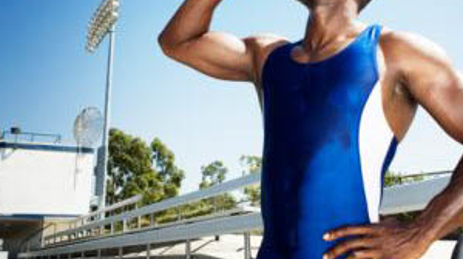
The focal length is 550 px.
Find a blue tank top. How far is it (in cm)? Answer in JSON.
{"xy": [323, 142], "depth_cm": 130.7}
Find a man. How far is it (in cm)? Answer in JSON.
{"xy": [340, 131], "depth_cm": 130.3}
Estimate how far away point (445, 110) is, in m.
1.261
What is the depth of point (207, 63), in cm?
152.3
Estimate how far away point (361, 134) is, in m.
1.304
